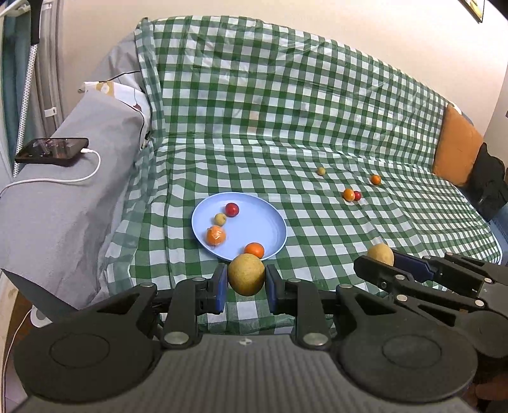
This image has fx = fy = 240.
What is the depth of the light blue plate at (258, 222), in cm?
50.6
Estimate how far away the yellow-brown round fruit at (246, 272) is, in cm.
14.0
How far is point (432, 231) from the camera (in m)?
0.63
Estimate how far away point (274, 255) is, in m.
0.46
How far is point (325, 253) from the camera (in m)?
0.49
